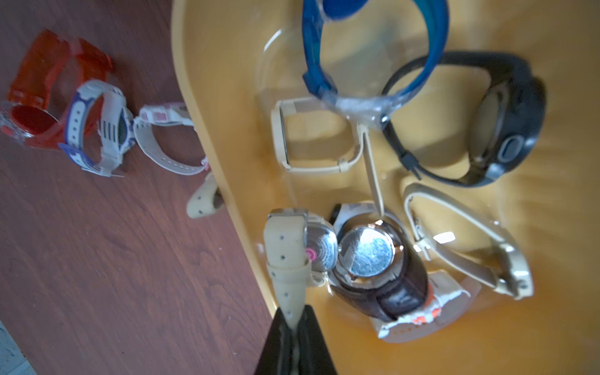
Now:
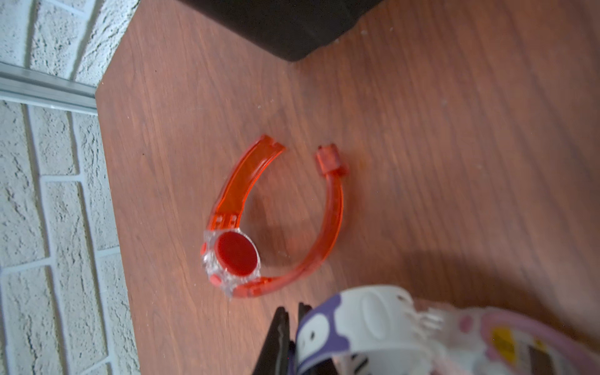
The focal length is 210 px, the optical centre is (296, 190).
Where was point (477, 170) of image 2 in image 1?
[161, 35]
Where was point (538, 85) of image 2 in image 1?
out of view
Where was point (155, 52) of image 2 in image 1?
out of view
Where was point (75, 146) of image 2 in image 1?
out of view
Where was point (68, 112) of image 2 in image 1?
out of view
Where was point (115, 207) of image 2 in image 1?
out of view
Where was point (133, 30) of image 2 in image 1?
out of view
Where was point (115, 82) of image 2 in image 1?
out of view
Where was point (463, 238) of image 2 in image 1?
[166, 72]
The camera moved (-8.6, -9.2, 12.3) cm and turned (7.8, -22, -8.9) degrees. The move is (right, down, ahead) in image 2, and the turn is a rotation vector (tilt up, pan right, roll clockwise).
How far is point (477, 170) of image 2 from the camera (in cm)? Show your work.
Same point in image 1: (161, 35)
Lens distortion: small, but non-square pixels can throw off triangulation
Estimated depth ~ 8.0 cm
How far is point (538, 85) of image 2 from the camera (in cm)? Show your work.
Same point in image 1: out of view, so can't triangulate
Estimated depth ~ 6.9 cm
